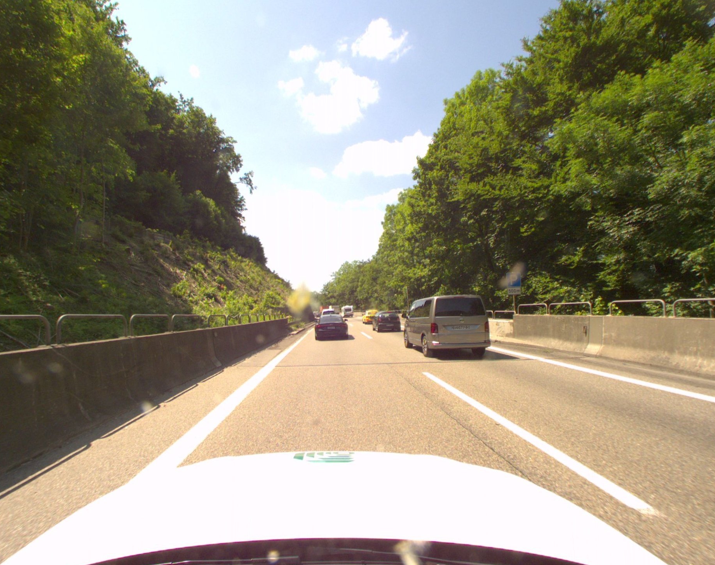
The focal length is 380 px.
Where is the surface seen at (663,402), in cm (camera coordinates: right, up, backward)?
(474, -188, -635)

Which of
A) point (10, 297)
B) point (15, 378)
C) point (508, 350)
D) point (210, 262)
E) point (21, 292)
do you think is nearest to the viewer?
point (15, 378)

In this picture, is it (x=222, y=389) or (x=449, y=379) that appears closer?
(x=222, y=389)

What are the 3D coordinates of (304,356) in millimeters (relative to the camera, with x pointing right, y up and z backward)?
(-1962, -2611, -13107)

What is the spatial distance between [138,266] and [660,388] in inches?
1377

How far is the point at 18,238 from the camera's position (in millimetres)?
22035

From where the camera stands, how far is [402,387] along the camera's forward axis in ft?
24.6

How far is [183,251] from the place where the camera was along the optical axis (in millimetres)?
44176

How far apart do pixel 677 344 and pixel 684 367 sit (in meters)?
0.58

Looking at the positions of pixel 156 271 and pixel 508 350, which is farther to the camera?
pixel 156 271

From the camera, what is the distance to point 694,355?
28.7 ft

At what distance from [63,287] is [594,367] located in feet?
83.6

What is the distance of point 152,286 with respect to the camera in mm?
28979

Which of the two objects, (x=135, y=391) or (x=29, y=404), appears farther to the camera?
(x=135, y=391)

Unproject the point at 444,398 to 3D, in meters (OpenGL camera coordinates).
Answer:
(1.44, -1.96, -6.52)

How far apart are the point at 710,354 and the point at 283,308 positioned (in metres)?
40.6

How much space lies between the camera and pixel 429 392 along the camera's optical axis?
276 inches

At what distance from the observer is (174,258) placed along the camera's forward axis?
39522mm

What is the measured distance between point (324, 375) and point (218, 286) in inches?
1354

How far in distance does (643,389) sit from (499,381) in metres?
2.35

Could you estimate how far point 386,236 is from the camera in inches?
2084

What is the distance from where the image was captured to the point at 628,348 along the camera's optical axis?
1044cm

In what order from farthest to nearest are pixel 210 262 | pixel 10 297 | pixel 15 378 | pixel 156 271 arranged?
pixel 210 262, pixel 156 271, pixel 10 297, pixel 15 378
